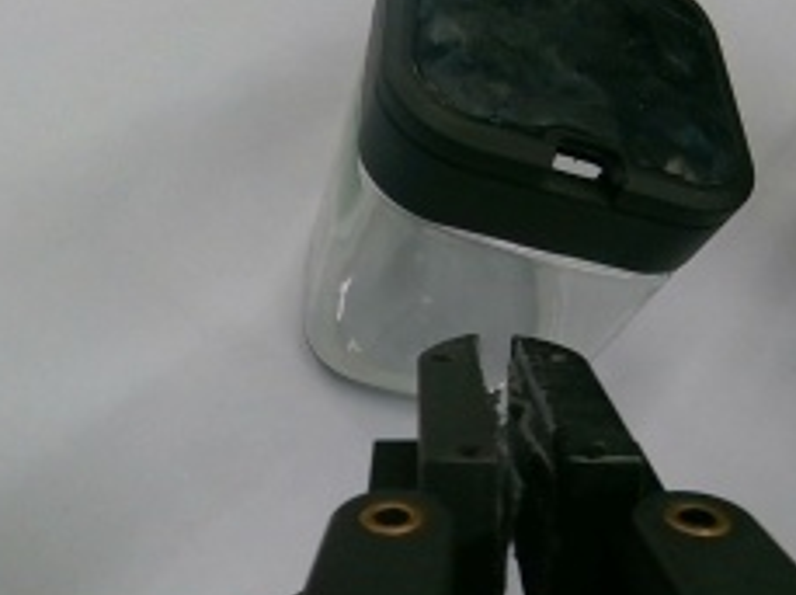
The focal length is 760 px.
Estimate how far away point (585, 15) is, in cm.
15.2
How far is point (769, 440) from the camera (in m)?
0.228
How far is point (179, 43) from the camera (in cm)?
24.1
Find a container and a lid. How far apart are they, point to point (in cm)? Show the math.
Container: pixel (540, 179), depth ≈ 13.2 cm
Lid: pixel (550, 130), depth ≈ 13.3 cm
Gap in the image plane ≈ 0.9 cm
Depth gap = 13.3 - 13.2 = 0.1 cm
Straight-line distance = sqrt(gap in the image plane^2 + depth gap^2) = sqrt(0.9^2 + 0.1^2) = 0.9 cm
